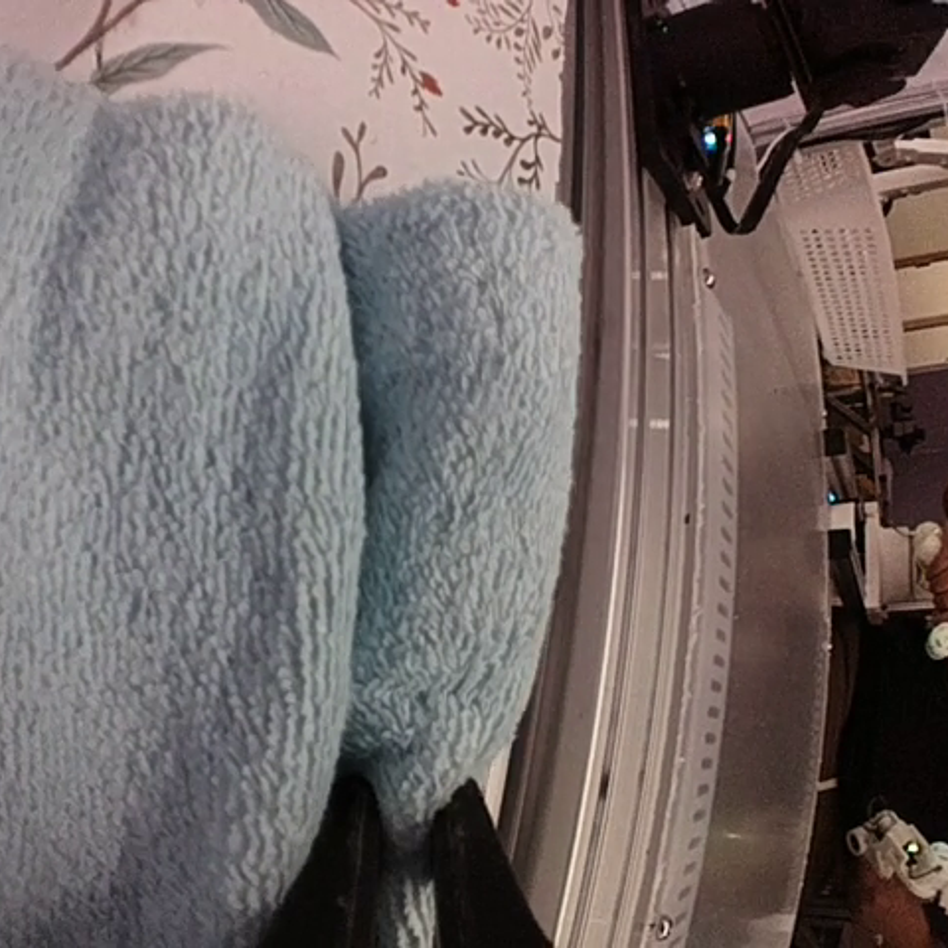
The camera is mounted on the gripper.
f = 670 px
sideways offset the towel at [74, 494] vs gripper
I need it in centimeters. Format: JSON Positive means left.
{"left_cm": 3.6}
